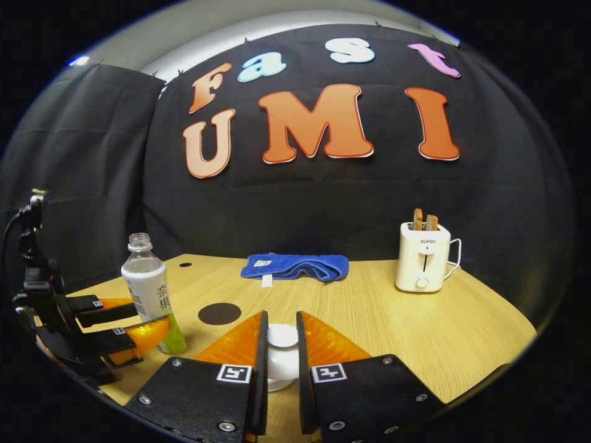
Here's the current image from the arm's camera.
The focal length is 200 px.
Operator: From where the camera is, is the small white teacup lid at pixel [282, 345] the more distant one compared to the surface at [177, 258]? (yes/no)
Robot: no
Operator: Given the surface at [375, 102] and the dark round coaster at pixel [219, 314], return the one closer to the camera.
Robot: That would be the dark round coaster at pixel [219, 314].
Operator: What's the z-distance of the surface at [123, 166] from the camera? Use cm. No need to be exact.
Robot: Roughly 68 centimeters from the viewpoint.
Operator: Tell me if the surface at [317, 107] is nearer to the camera than 100 centimeters. (yes/no)
Robot: yes
Operator: Between the dark round coaster at pixel [219, 314] and the small white teacup lid at pixel [282, 345], how far is it? Use cm. No need to be exact.
Robot: About 33 centimeters.
Operator: Compute the depth of the surface at [266, 243] in camera coordinates. Use cm. No need to be exact.
Robot: The surface at [266, 243] sits about 72 centimeters away.
Operator: Need the camera-distance difference: the surface at [179, 186] minus the surface at [349, 83]. Use cm. No need to be exact.
Robot: 29 centimeters, approximately.
Operator: How far apart are the surface at [177, 258] and the surface at [375, 102] in real space, point to point? Use cm. No need to be exact.
Robot: Best guess: 107 centimeters.
